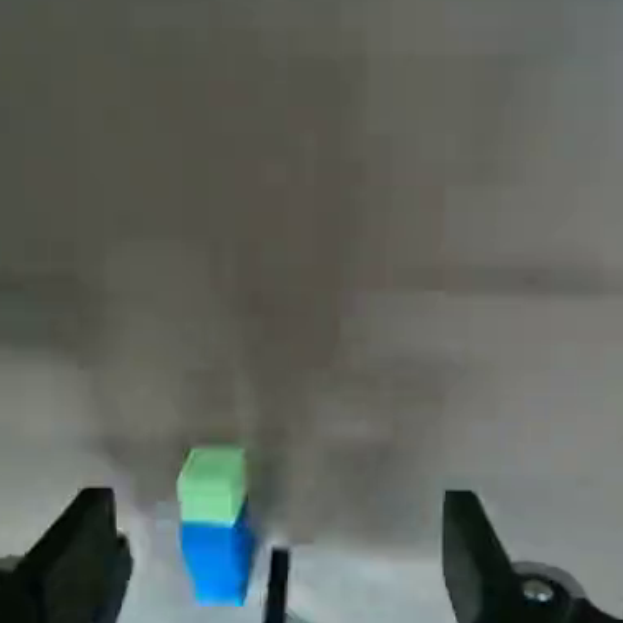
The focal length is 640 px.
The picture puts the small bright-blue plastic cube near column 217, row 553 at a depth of 23.7 centimeters.
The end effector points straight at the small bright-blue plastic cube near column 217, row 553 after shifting 3.0 centimeters left and 5.4 centimeters down.
